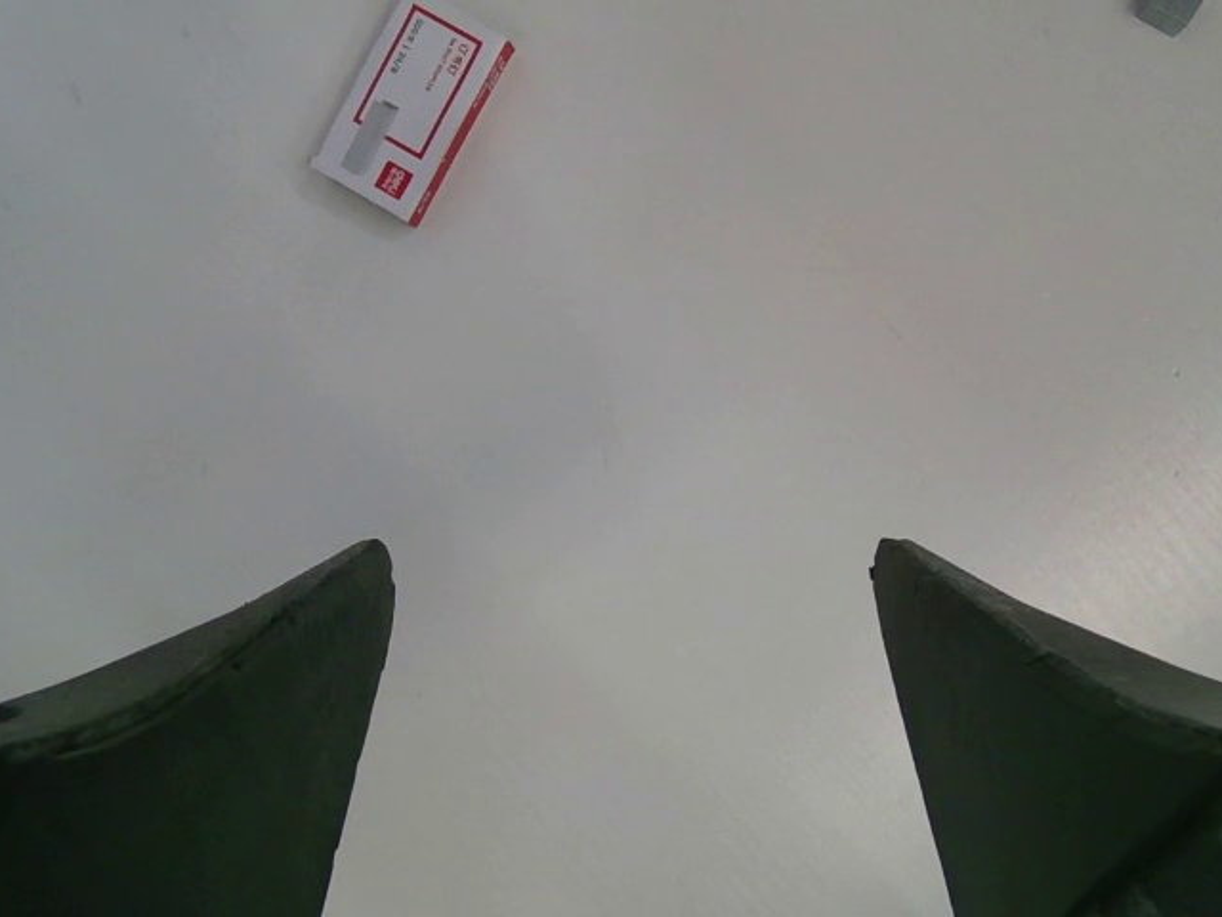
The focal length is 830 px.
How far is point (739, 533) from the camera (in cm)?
27.4
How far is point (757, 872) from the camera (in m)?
0.278
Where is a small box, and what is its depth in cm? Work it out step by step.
Position in the image: (438, 58)
Endpoints: (359, 76), (466, 135)
Size in the image = sqrt((466 - 359)^2 + (135 - 76)^2) = 122 px
True size: about 4.1 cm
Depth = focal length * true size / size in the image = 830 * 4.1 / 122 = 27.9 cm
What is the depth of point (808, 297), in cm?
26.9
